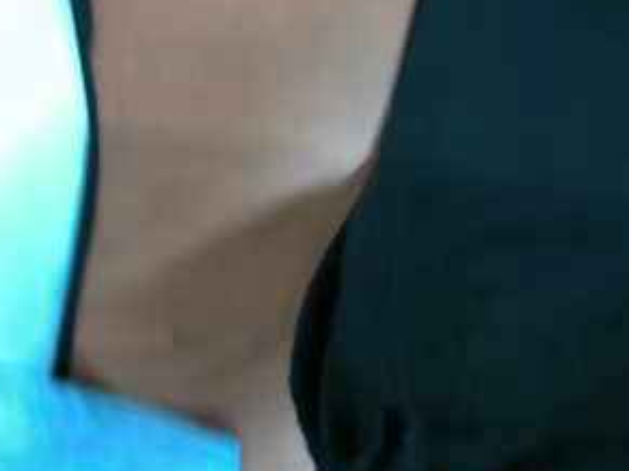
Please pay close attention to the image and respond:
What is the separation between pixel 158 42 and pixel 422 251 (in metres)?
0.152

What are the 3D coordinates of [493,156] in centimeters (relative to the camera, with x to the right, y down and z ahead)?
(8.3, -3.7, 31.9)

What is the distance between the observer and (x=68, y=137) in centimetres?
30.7

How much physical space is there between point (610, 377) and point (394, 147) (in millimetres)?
145

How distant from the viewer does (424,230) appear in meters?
0.319

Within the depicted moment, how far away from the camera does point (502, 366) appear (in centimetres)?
31.3

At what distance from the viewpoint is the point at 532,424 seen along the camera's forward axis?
30.8 cm

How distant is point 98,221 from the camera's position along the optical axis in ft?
1.057

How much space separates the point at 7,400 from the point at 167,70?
157 millimetres

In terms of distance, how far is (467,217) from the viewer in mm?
319

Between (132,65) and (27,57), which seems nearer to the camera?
(27,57)

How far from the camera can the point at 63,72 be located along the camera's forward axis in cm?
30.5

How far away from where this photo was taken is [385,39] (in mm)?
324

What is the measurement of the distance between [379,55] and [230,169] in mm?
87

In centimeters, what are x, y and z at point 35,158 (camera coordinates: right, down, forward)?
(-11.6, -3.2, 30.6)

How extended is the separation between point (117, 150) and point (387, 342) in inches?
5.83

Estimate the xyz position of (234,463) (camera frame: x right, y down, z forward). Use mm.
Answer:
(-35, 102, 320)

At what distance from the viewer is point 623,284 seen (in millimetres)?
315

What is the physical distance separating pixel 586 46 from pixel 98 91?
0.741 ft
